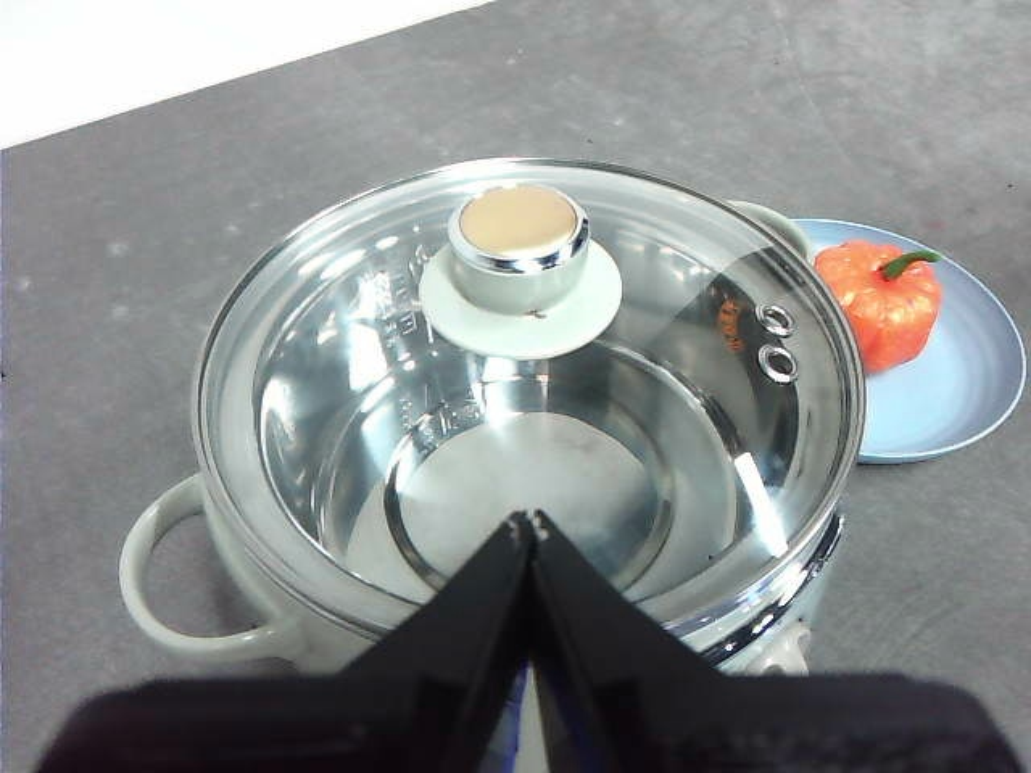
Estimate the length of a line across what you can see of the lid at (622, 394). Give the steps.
Real size ≈ 23.3 cm
Endpoints: (197, 397), (860, 393)
Size in the image = √((860 − 197)² + (397 − 393)²) = 663 px
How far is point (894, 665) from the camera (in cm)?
33.2
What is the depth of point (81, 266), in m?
0.530
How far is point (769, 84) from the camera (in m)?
0.671
